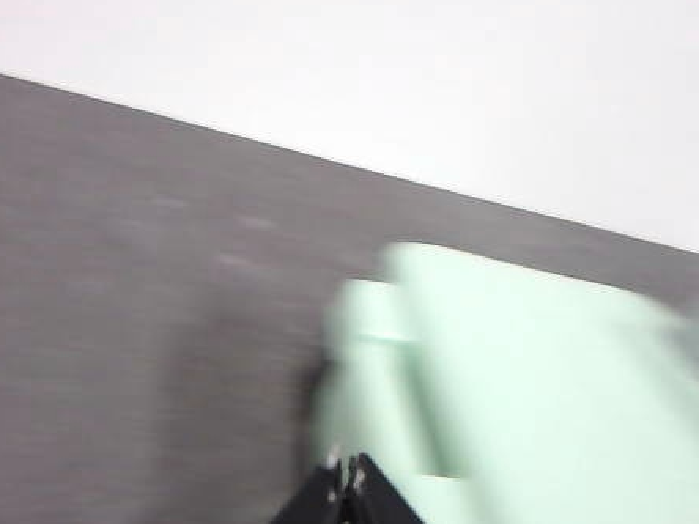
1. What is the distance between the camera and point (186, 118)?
0.689 metres
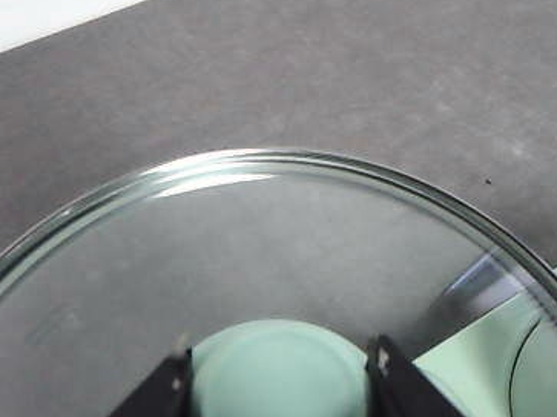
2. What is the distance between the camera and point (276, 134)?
0.502 metres
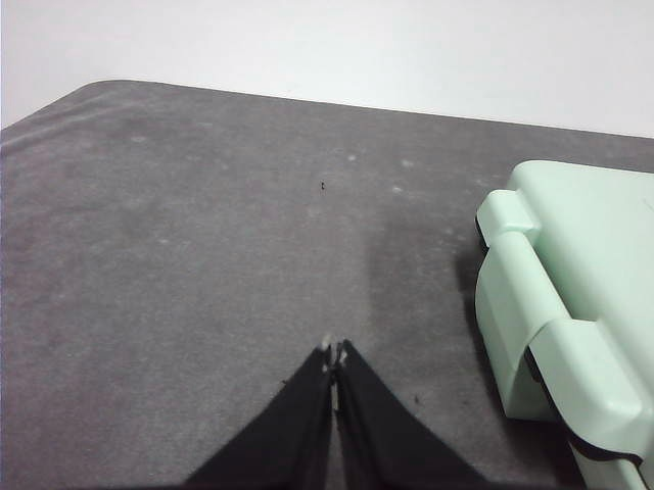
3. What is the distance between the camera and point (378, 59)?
0.650 metres
